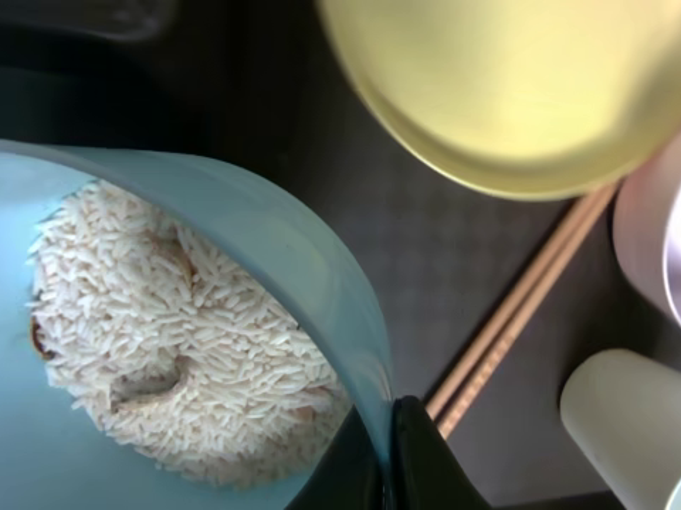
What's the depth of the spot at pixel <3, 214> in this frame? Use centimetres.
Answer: 11.8 centimetres
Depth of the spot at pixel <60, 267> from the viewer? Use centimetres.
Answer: 13.0 centimetres
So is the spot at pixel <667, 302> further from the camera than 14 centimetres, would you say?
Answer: yes
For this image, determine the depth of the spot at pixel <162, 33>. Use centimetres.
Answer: 17.0 centimetres
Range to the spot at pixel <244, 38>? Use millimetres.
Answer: 175 millimetres
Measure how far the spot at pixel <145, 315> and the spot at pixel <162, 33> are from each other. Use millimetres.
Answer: 104 millimetres
